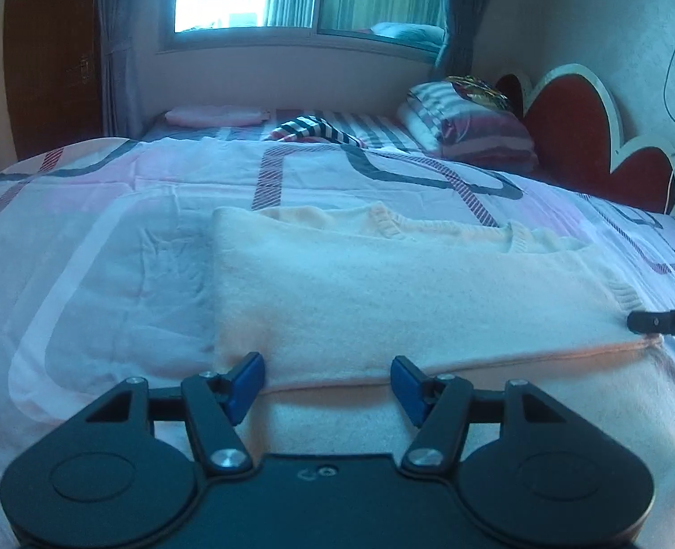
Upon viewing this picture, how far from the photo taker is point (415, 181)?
389mm

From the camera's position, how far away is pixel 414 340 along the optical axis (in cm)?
18.4

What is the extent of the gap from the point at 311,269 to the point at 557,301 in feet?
0.660

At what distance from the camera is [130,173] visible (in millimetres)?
321

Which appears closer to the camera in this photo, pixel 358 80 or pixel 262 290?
pixel 262 290

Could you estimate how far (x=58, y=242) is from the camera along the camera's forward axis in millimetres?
213

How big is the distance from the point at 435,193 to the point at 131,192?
1.095 ft

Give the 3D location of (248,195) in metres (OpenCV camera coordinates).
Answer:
(-0.086, -0.077, 0.311)

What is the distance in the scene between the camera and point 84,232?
22.9 centimetres

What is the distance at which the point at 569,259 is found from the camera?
29.5cm

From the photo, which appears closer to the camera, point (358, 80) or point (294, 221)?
point (294, 221)

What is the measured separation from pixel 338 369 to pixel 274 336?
0.038 meters

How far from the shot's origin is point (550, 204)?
417 millimetres

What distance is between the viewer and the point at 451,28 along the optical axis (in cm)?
144.9

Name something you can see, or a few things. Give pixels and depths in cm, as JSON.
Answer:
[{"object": "cream knitted sweater", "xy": [381, 293], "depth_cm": 21.2}, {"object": "pink pillow", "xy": [215, 116], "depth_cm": 141.7}]

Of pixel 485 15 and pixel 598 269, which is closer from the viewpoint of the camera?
pixel 598 269

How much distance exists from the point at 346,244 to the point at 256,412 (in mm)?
146

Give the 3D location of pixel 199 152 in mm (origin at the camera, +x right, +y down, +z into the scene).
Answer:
(-177, -159, 387)
